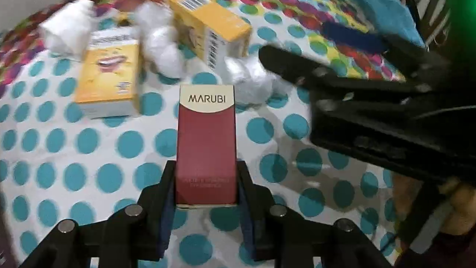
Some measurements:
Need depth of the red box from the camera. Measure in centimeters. 10.6 cm or so.
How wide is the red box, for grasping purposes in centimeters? The red box: about 2.8 cm.
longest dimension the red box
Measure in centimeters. Maybe 6.0 cm.
